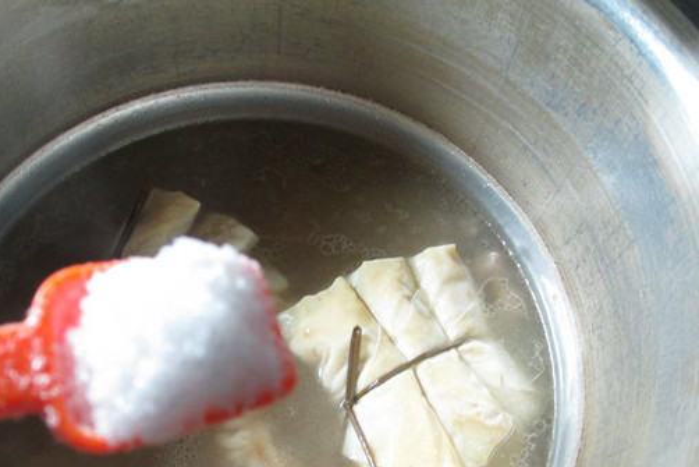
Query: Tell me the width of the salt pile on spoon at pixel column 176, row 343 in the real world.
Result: 2.5 centimetres, roughly.
